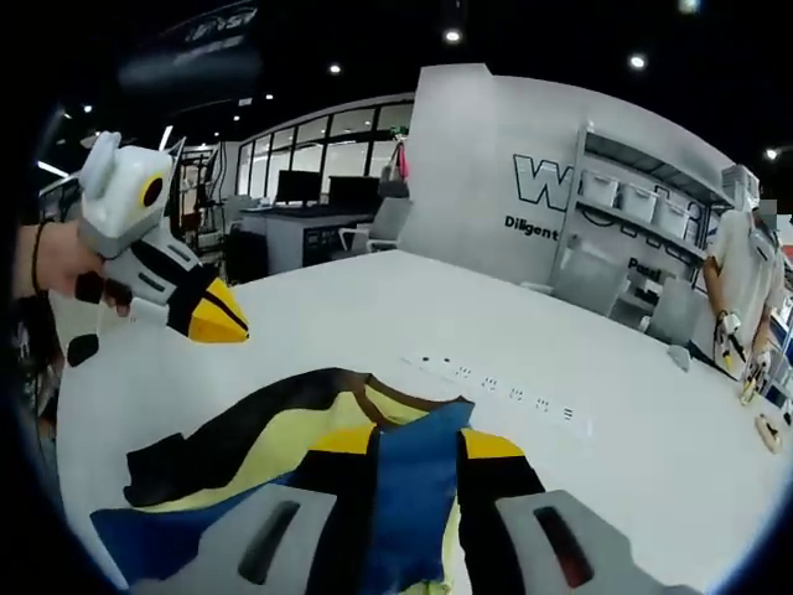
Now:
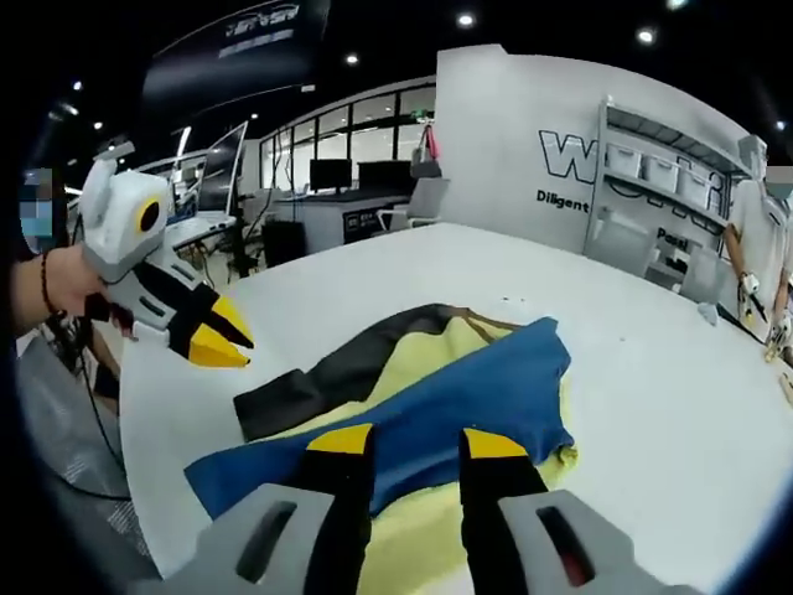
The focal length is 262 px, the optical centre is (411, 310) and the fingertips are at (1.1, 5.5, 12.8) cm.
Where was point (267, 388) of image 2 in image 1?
[153, 449]
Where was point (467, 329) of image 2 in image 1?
[354, 409]
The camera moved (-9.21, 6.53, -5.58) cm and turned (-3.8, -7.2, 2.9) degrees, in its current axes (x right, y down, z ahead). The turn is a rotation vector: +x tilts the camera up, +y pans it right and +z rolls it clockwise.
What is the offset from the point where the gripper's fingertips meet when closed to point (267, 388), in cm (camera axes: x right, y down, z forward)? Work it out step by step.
Match in image 1: (153, 449)
Lens distortion: too large to triangulate
Depth ≈ 23.2 cm
Right of the camera ≈ -14.9 cm
Down from the camera ≈ 8.0 cm
From the fingertips = (right, down, depth) − fingertips = (-14.9, 8.0, 23.2) − (1.1, 5.5, 12.8) = (-16.0, 2.5, 10.4) cm
Would the fingertips close on that exact spot? no
